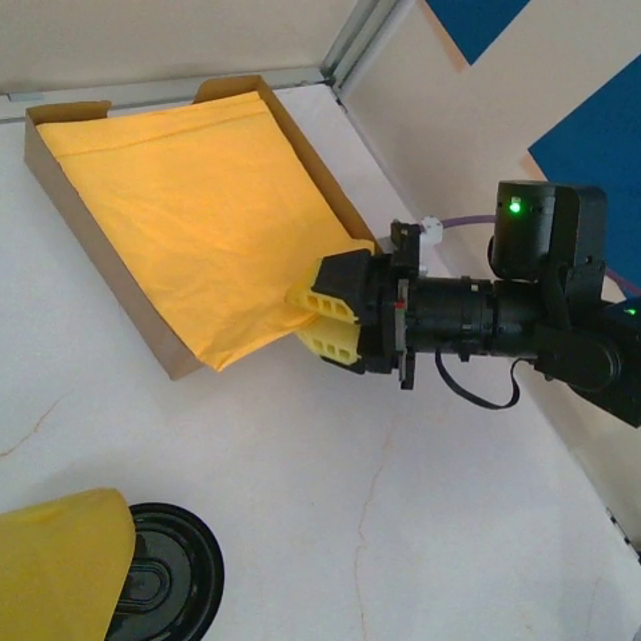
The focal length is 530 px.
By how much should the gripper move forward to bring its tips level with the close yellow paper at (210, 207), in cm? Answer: About 35.1 centimetres along the axis.
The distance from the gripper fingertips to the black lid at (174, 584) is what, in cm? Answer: The black lid at (174, 584) is 28.4 centimetres away.
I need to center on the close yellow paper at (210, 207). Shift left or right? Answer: I'd say left.
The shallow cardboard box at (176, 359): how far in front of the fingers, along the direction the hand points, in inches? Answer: Approximately 10.1 inches.
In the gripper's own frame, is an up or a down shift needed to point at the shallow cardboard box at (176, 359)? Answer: For pointing at the shallow cardboard box at (176, 359), the required vertical shift in the end effector's frame is down.
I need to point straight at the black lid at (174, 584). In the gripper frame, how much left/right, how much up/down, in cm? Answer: In the gripper frame, pointing the fingers straight at the black lid at (174, 584) calls for a shift of 12.9 centimetres left and 20.8 centimetres down.
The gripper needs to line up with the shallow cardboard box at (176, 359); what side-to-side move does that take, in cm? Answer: For the shallow cardboard box at (176, 359): 15.2 centimetres left.
